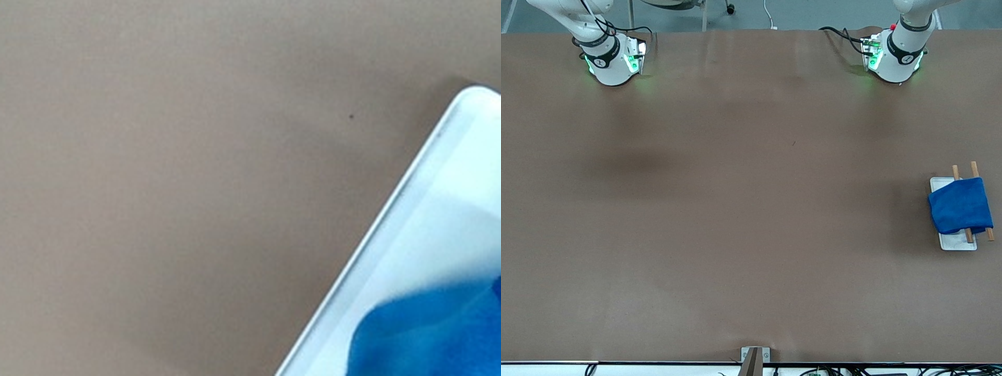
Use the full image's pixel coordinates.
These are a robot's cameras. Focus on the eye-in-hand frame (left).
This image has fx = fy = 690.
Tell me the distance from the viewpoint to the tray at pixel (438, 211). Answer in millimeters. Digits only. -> 341
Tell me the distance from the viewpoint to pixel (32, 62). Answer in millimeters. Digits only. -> 362
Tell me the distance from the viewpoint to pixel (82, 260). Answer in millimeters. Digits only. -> 384
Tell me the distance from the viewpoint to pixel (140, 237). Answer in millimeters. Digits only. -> 375
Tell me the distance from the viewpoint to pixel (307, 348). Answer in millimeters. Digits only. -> 372
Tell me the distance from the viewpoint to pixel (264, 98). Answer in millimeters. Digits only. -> 345
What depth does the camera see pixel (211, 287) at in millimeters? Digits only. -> 374
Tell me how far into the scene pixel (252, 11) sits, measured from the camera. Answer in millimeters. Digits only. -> 337
